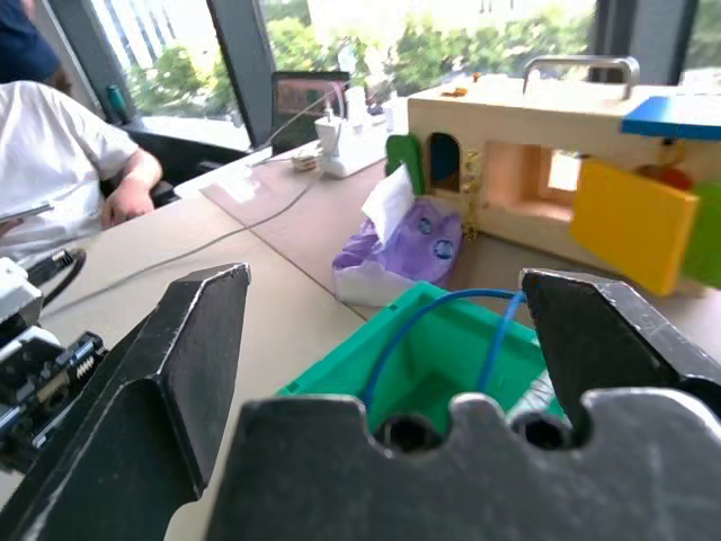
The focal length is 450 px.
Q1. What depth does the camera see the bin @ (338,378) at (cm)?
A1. 26.9 centimetres

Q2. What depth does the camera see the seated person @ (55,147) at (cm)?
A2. 97.9 centimetres

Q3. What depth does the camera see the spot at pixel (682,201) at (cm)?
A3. 28.3 centimetres

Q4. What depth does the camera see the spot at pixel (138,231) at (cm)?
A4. 64.5 centimetres

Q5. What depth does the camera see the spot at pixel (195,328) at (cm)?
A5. 7.1 centimetres

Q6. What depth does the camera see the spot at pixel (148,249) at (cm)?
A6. 59.4 centimetres

